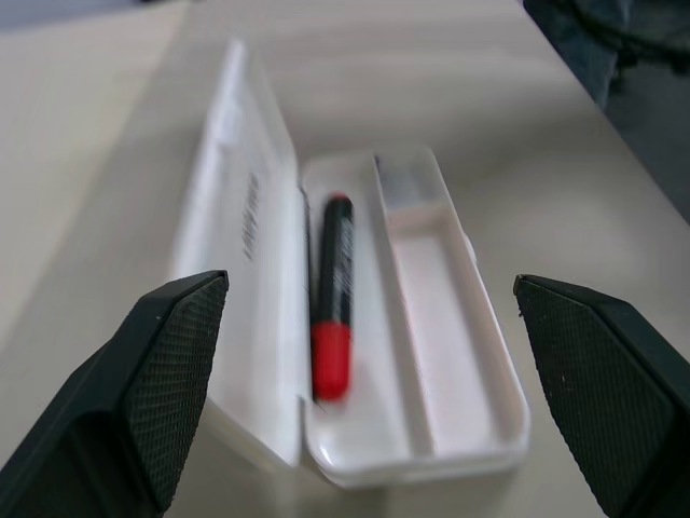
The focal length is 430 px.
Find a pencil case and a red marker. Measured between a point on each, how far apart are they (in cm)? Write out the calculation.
Pencil case: pixel (454, 357), depth ~ 16.2 cm
Red marker: pixel (335, 309), depth ~ 17.3 cm
Difference across the image ~ 4.9 cm
Depth difference = 17.3 - 16.2 = 1.1 cm
Straight-line distance = sqrt(difference across the image**2 + depth difference**2) = sqrt(4.9**2 + 1.1**2) = 5.0 cm
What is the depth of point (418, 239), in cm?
20.5
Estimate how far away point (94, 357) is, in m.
0.064
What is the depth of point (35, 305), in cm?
22.2
